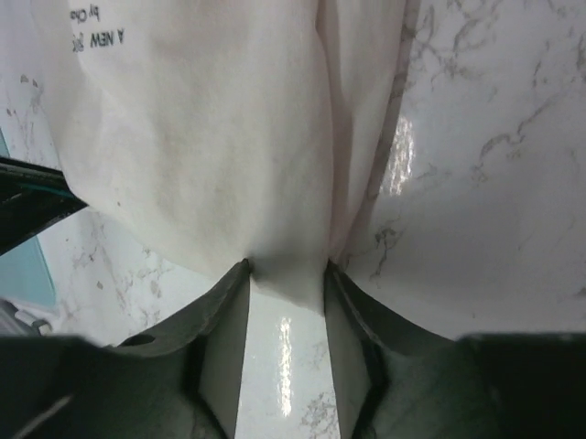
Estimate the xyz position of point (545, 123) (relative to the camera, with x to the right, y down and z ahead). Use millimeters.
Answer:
(70, -27, 97)

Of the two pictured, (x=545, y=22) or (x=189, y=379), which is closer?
(x=189, y=379)

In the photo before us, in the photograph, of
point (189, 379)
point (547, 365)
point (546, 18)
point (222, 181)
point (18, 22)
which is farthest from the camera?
point (18, 22)

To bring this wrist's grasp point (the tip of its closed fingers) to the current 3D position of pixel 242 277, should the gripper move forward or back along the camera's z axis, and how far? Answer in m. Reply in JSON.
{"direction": "back", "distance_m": 0.023}

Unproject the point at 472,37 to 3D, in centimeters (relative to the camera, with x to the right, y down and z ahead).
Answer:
(5.2, -5.3, 10.2)

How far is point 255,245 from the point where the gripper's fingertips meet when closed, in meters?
0.02

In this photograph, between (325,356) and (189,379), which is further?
(325,356)

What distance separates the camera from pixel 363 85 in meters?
0.12

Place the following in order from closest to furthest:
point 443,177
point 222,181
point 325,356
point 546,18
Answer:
point 546,18, point 443,177, point 222,181, point 325,356

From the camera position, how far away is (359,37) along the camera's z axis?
10.9cm

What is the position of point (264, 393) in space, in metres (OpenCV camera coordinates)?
(-0.016, 0.101, 0.207)

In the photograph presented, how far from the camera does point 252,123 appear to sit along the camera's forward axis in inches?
4.96

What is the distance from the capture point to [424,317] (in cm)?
13.4

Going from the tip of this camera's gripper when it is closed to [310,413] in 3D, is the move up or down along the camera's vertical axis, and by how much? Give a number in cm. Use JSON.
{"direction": "down", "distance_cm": 8.1}

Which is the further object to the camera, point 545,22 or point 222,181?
point 222,181

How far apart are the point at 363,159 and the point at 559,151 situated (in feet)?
0.18

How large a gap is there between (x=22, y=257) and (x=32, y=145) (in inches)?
6.99

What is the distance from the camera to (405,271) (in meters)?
0.13

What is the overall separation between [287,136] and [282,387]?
14.1 centimetres

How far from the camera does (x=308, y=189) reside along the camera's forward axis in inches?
4.96

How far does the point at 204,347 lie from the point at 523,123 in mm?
102

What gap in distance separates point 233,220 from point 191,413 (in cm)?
8.9

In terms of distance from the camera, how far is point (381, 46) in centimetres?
11.1

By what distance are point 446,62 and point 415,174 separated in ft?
0.12

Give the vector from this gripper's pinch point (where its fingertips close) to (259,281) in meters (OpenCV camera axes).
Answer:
(-0.012, 0.006, 0.007)

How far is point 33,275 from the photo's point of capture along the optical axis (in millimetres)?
420

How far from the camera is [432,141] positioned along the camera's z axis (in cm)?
11.6
